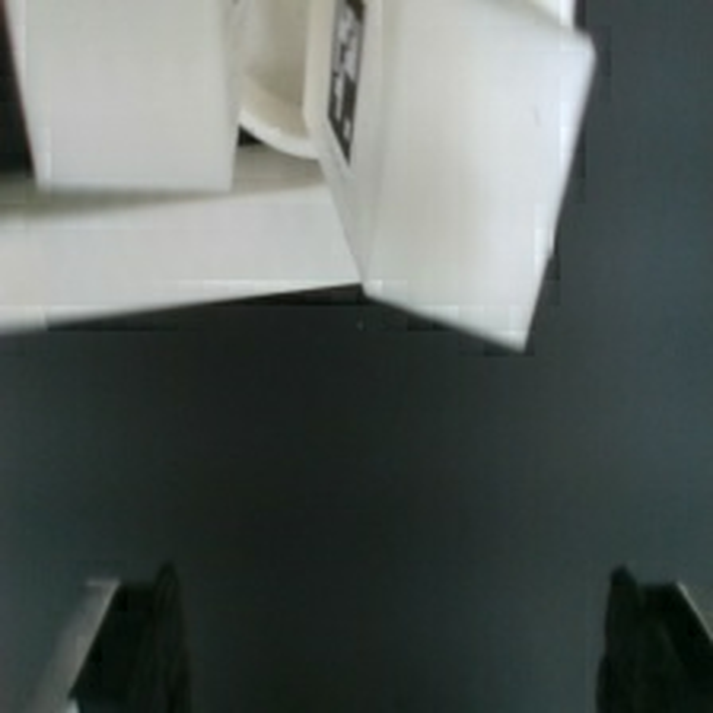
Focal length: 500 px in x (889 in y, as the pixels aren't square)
Of the spot at pixel x=345, y=138 and the spot at pixel x=71, y=370, the one farther from the camera is the spot at pixel x=71, y=370.
The spot at pixel x=536, y=36 appears at a camera distance of 9 cm.
The spot at pixel x=536, y=36 lies at a distance from the spot at pixel x=71, y=370 of about 20 cm.
Seen from the camera, the spot at pixel x=303, y=593 lies at a depth of 25 cm.
The camera's distance to the spot at pixel x=272, y=405 comes out to 22 cm.
From the viewpoint of this photo, the spot at pixel x=195, y=545 is 24 cm away.
